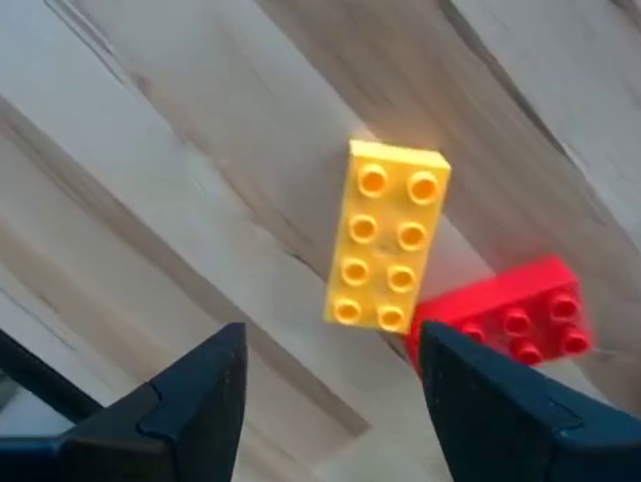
Straight-line range from the fingertips to the yellow block seen at [390, 236]: 6 cm.
Compared with the jaws, the red block seen at [512, 317] is off to the right.
In the pointing direction, the distance still to close between the jaws and the red block seen at [512, 317] is 5 cm.
